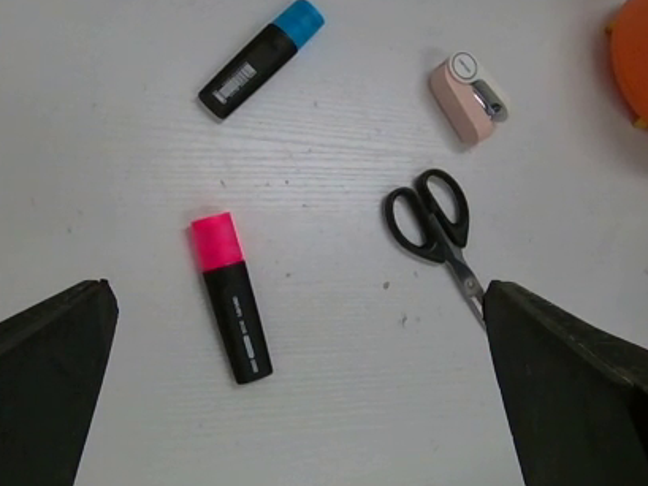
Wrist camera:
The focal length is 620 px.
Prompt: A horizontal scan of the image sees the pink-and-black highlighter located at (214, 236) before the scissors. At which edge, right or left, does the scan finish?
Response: Right

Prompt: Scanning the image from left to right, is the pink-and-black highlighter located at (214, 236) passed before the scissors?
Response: Yes

